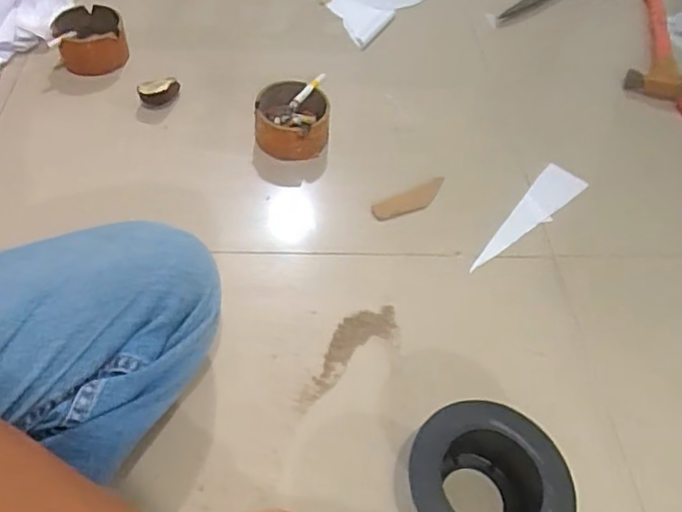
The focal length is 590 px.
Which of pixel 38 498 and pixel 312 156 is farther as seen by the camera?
pixel 312 156

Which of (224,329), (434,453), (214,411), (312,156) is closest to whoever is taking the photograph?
(434,453)

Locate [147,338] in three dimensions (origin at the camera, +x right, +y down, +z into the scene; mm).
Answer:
(-129, 54, 390)

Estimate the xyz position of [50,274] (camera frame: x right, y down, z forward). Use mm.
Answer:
(-196, 12, 389)

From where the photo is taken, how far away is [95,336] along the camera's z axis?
376mm

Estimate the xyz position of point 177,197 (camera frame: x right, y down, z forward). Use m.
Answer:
(-0.176, -0.063, 0.621)

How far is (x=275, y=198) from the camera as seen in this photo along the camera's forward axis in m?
0.618

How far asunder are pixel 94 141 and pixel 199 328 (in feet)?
1.145

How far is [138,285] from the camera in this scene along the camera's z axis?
1.305 feet

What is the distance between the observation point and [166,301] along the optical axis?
40.5 centimetres

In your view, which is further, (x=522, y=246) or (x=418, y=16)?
(x=418, y=16)

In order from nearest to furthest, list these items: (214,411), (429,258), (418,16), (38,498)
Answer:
(38,498)
(214,411)
(429,258)
(418,16)

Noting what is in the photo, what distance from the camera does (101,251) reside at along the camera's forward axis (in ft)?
1.348

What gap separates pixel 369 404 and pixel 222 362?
0.128 m

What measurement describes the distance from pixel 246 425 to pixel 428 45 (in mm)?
569

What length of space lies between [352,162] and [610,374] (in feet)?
1.067

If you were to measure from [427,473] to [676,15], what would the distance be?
86.4 cm

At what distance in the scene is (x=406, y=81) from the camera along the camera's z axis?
74.4cm

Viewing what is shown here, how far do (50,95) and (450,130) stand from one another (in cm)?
48.8

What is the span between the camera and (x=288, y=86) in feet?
2.188

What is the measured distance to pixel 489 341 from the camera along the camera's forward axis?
54.0cm

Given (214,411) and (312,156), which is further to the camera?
(312,156)

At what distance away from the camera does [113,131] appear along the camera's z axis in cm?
67.0
